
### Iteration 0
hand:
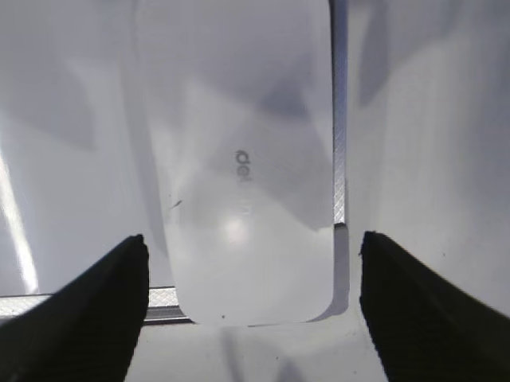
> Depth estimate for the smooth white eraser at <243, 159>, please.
14.0 cm
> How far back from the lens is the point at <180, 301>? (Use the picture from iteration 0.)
15.9 cm
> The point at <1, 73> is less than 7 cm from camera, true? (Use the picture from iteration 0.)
nope

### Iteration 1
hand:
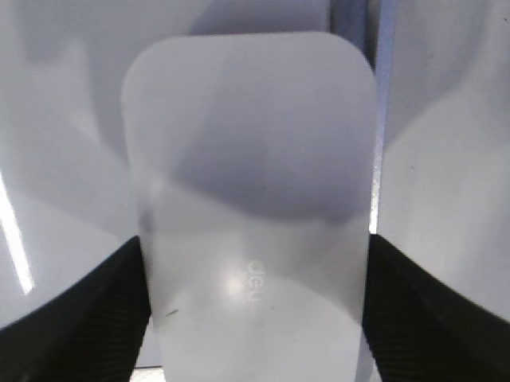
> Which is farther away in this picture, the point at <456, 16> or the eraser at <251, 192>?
the point at <456, 16>
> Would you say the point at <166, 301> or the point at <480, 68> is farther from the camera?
the point at <480, 68>

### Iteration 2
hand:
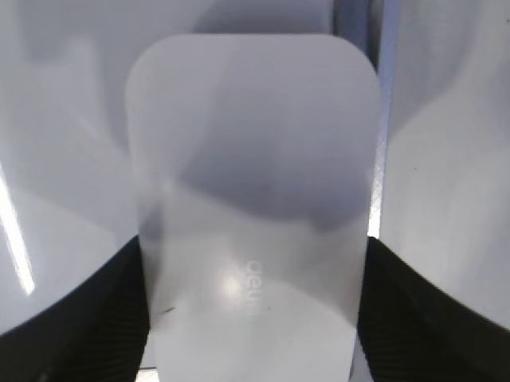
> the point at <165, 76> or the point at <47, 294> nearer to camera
the point at <165, 76>
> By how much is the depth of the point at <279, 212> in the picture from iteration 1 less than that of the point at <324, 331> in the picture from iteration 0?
11.3 cm
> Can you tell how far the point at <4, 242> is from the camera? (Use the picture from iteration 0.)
18.4 cm

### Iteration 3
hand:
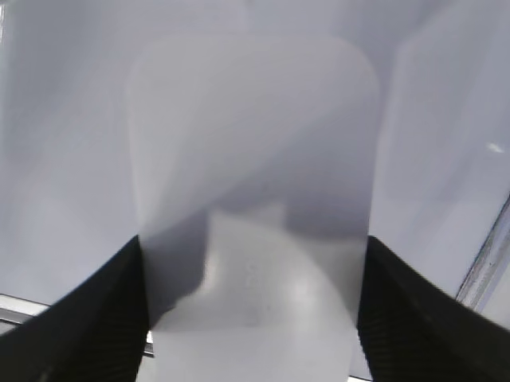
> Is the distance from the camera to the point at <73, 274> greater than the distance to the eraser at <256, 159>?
yep

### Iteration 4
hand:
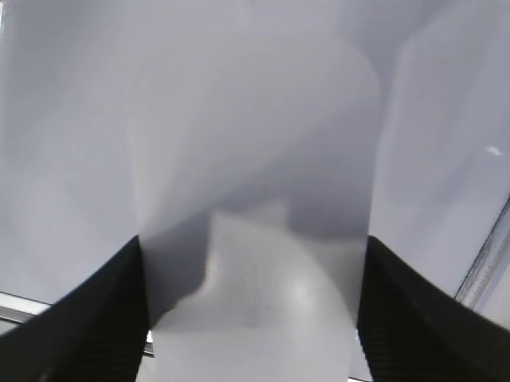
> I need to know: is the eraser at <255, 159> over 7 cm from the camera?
yep
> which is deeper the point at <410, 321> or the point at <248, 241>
the point at <248, 241>

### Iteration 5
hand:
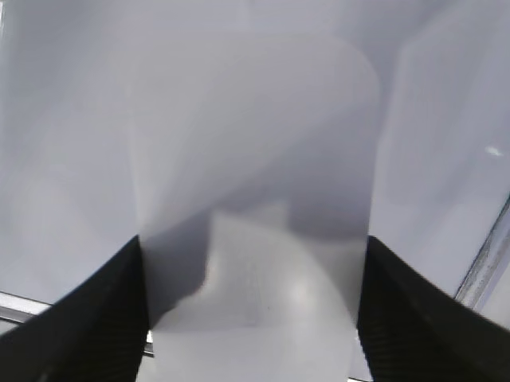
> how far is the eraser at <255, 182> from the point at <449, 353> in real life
5.3 cm
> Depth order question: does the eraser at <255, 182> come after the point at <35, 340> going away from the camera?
yep
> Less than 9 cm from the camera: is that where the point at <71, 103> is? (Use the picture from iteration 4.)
nope
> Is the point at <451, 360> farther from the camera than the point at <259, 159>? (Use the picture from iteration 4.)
nope
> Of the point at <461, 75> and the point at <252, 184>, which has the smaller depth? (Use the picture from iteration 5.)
the point at <252, 184>
